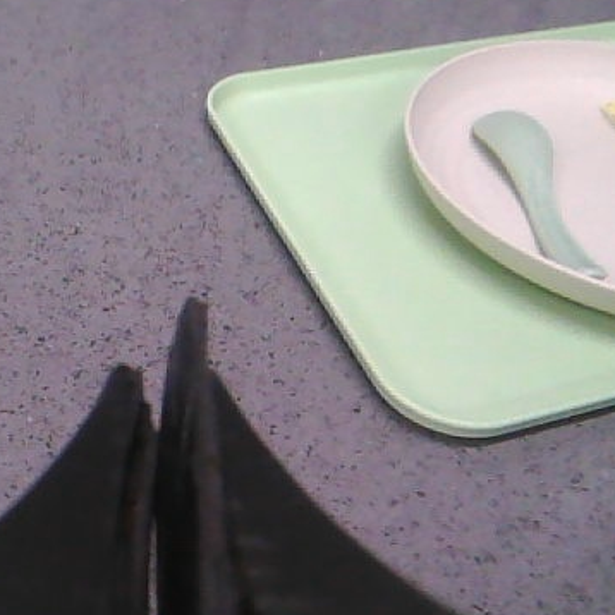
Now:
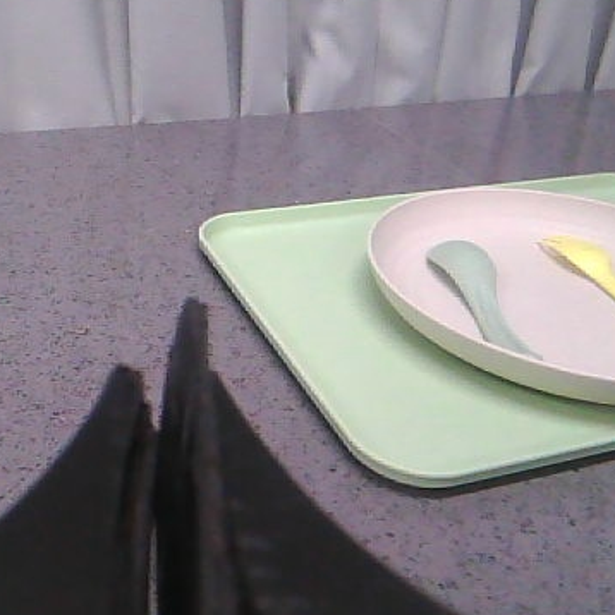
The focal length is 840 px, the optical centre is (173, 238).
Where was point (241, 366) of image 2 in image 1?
[254, 275]
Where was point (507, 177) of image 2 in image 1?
[565, 16]
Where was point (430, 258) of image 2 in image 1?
[475, 134]
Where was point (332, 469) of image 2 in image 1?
[356, 409]
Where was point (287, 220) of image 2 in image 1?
[309, 79]
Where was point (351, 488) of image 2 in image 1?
[377, 434]
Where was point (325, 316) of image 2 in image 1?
[351, 208]
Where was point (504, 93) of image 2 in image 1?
out of view
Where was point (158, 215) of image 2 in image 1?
[160, 72]
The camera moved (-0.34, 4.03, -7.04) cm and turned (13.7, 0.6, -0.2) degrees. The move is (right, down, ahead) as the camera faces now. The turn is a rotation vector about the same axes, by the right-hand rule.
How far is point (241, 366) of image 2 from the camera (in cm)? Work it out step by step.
In image 1: (254, 275)
Lens distortion: small
Corrected for the turn = (254, 275) rotated by (-13.7, -0.6, 0.2) degrees = (248, 483)
Disparity in y = 483 - 366 = 117 px
Pixels from centre = 483 - 238 = 245 px
Depth = (focal length * move down - pixels from centre * move ahead) / disparity = (840 * 4.03 - 245 * (-7.04)) / 117 = (3385.2 - (-1724.8)) / 117 = 5110 / 117 = 43.7 cm
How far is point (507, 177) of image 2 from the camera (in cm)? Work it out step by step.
In image 1: (565, 16)
Lens distortion: small
Corrected for the turn = (565, 16) rotated by (-13.7, -0.6, 0.2) degrees = (542, 224)
Disparity in y = 224 - 177 = 47 px
Pixels from centre = 224 - 238 = -14 px
Depth = (focal length * move down - pixels from centre * move ahead) / disparity = (840 * 4.03 - (-14) * (-7.04)) / 47 = (3385.2 - 98.56) / 47 = 3286.64 / 47 = 69.9 cm
